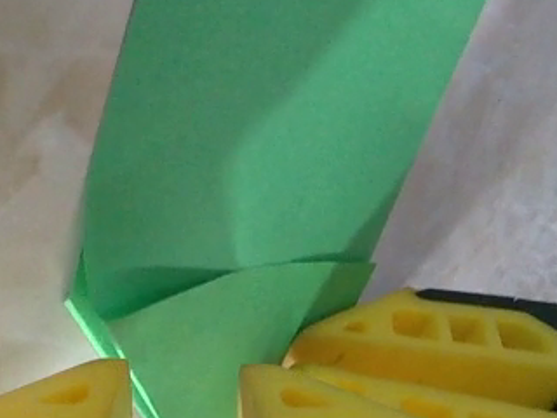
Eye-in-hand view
range to point (469,354): 6.3 in
far object point (488,289) vs point (58,72): point (488,289)
point (230,298) depth from viewpoint: 5.2 in
